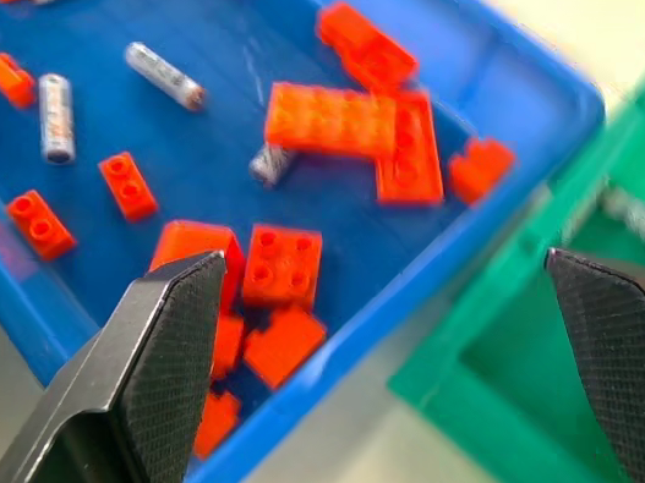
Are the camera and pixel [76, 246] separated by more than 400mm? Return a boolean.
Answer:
false
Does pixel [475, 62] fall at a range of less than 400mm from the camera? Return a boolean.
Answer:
true
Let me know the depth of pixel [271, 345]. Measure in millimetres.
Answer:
Roughly 188mm.
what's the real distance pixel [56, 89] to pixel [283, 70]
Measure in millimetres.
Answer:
It comes to 115mm.
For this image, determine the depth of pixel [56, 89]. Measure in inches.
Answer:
9.2in or so.
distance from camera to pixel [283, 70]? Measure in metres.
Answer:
0.260m from the camera.
